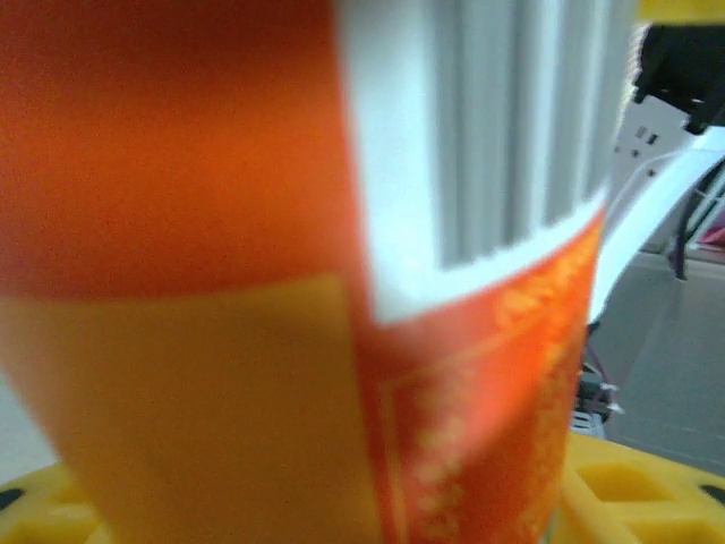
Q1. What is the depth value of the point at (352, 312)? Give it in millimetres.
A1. I'd estimate 46mm.

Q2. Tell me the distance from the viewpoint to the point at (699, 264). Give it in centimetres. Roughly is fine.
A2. 69cm, roughly.

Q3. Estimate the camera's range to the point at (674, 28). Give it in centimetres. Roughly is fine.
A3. Around 29cm.

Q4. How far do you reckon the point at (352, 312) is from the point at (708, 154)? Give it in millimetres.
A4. About 356mm, straight-line.

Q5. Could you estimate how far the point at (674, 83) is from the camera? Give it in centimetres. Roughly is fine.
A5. I'd say 30cm.

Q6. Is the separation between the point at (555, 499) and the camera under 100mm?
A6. yes

